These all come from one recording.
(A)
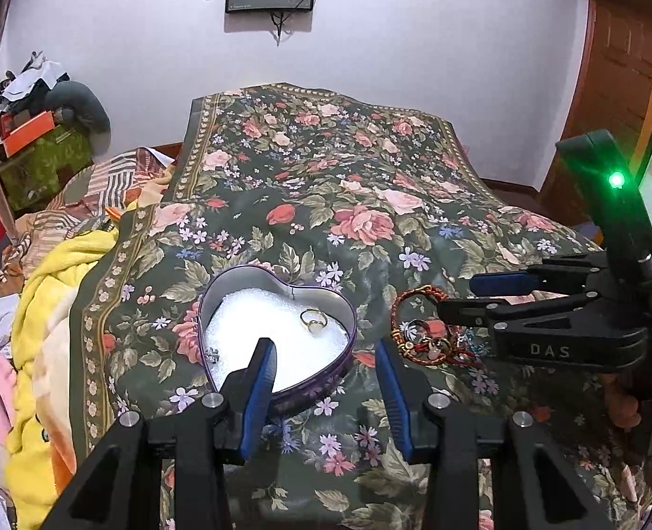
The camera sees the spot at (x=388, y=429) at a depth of 6 inches.
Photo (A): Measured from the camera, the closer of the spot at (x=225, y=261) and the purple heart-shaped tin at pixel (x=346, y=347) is the purple heart-shaped tin at pixel (x=346, y=347).
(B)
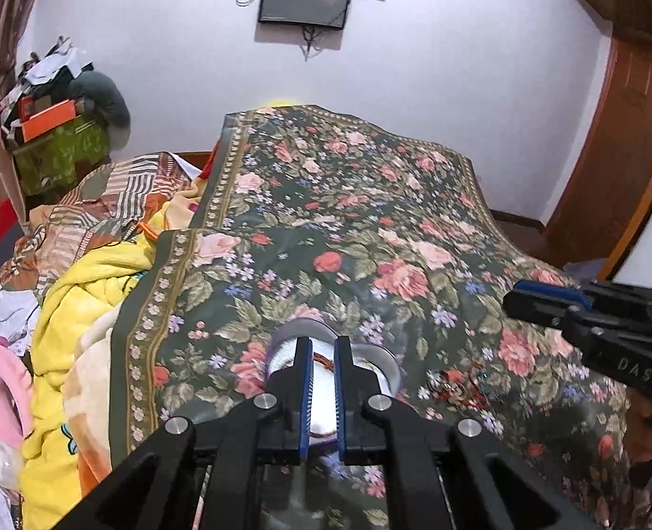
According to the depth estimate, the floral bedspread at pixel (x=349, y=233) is 14 inches from the camera.
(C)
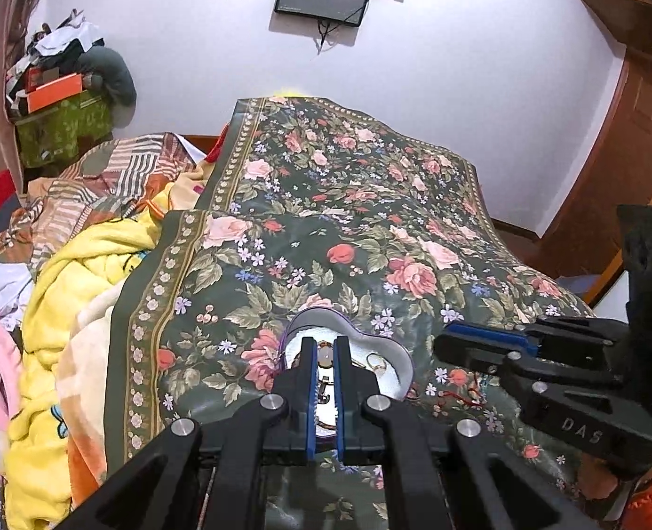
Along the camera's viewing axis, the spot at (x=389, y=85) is 50 inches out.
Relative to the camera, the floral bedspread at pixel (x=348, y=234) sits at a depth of 13 inches.
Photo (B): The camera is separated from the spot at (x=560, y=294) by 5 inches.
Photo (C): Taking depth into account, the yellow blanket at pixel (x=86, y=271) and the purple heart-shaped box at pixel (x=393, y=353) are 14 inches apart.
